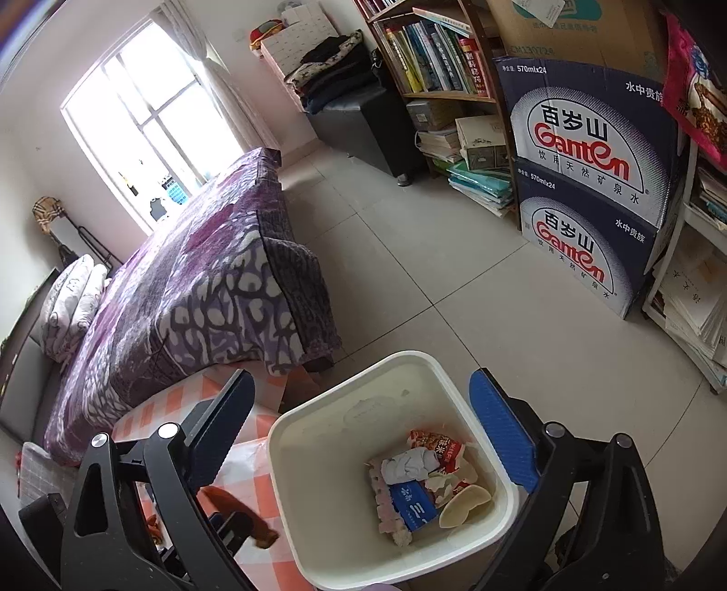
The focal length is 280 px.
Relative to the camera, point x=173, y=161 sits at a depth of 71.3 in.
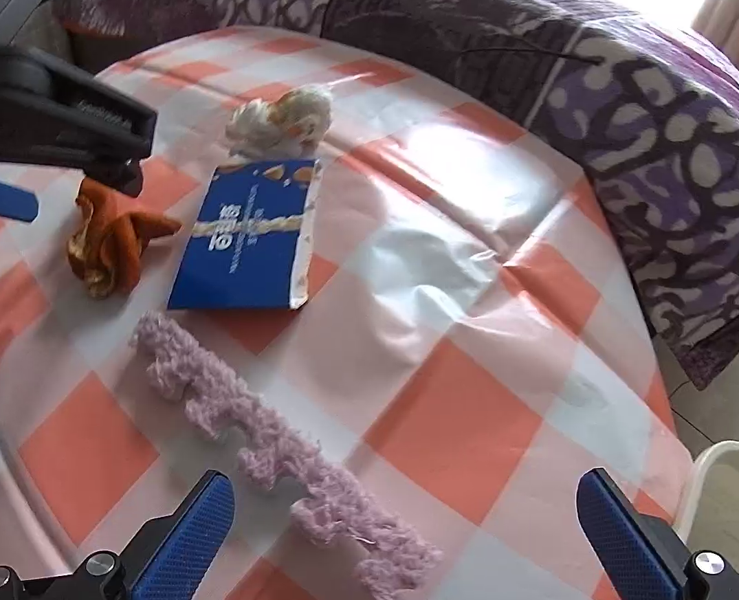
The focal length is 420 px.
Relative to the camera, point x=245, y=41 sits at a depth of 15.0 in.
